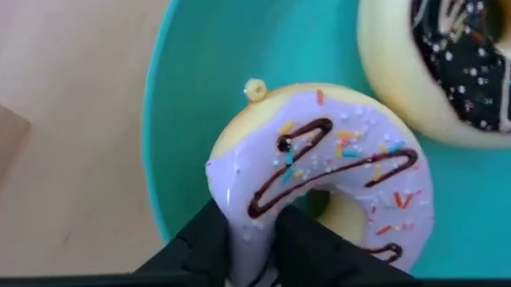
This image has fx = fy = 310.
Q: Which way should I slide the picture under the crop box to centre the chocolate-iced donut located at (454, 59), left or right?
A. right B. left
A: B
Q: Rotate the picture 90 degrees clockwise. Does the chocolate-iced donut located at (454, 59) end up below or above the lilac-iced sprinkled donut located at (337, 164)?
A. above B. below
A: B
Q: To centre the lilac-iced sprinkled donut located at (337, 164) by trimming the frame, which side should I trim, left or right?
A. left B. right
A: A
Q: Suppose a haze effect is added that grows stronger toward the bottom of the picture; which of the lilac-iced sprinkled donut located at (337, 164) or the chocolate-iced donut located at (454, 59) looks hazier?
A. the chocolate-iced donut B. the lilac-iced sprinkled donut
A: B
